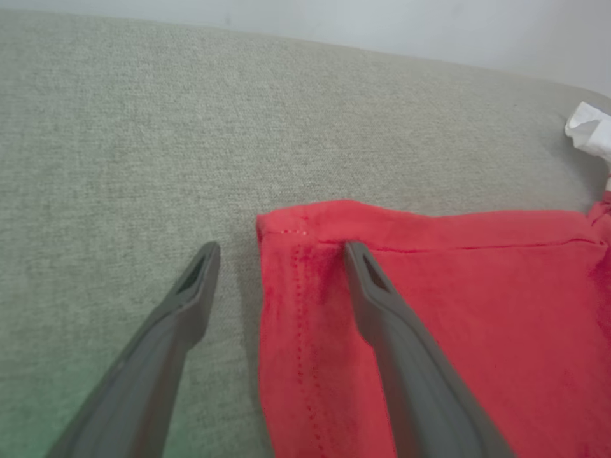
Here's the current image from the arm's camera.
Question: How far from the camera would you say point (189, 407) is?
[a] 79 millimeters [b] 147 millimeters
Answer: a

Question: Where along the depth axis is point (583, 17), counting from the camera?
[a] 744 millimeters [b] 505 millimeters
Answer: b

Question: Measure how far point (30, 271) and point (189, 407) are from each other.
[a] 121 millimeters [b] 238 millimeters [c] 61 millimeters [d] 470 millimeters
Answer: c

